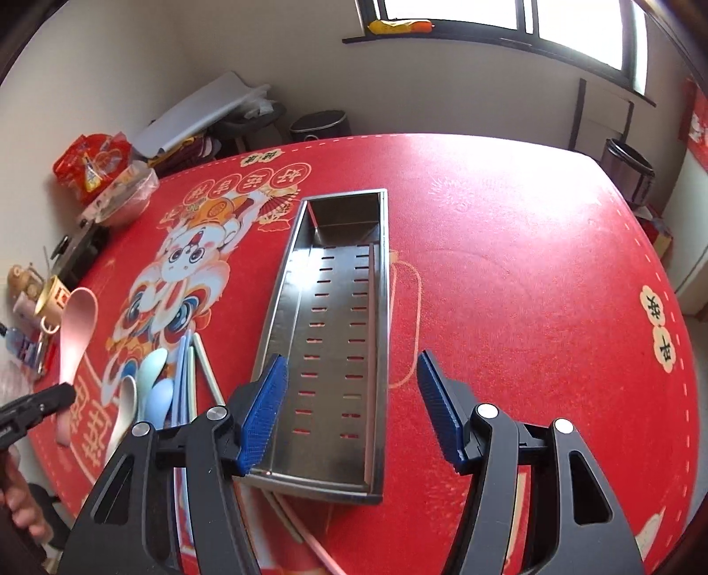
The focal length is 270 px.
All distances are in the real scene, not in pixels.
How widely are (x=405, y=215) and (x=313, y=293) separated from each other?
144 millimetres

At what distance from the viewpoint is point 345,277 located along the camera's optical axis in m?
0.271

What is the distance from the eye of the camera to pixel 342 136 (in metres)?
0.968

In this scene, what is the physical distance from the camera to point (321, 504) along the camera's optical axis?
0.154m

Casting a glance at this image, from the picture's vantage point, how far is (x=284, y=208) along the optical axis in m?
0.364

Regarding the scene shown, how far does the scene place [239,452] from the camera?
63mm

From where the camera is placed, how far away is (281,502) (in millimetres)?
154

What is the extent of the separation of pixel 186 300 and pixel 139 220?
39.6 cm

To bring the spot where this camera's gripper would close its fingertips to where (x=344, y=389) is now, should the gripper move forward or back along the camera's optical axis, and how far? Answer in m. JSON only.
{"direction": "forward", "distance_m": 0.076}

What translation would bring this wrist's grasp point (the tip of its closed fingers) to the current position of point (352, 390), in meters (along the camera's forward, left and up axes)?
(0.075, -0.002, -0.038)

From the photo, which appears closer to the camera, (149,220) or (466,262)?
(466,262)

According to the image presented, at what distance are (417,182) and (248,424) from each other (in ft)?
1.176

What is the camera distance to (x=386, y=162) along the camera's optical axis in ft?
1.283

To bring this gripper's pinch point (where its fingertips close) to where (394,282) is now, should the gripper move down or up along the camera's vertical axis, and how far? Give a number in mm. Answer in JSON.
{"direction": "up", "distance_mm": 47}

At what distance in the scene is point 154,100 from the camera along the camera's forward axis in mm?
712

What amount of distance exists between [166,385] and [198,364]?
0.044m

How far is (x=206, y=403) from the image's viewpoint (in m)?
0.215

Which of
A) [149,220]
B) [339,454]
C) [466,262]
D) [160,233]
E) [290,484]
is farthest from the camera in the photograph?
[149,220]

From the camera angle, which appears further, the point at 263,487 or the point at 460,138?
the point at 460,138

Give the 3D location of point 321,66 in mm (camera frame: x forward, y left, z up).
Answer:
(850, 116, 955)

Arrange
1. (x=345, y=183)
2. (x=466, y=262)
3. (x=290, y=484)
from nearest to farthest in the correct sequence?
1. (x=290, y=484)
2. (x=466, y=262)
3. (x=345, y=183)

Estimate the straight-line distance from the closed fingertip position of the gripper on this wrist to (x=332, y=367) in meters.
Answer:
0.093

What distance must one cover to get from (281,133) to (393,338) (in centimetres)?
124.2

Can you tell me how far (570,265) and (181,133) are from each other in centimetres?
108.7

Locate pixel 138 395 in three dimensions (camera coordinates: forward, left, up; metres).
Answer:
(0.214, 0.227, -0.110)

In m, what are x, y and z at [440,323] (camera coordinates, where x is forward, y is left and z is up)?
(0.224, -0.078, -0.026)

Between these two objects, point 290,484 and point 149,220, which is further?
point 149,220
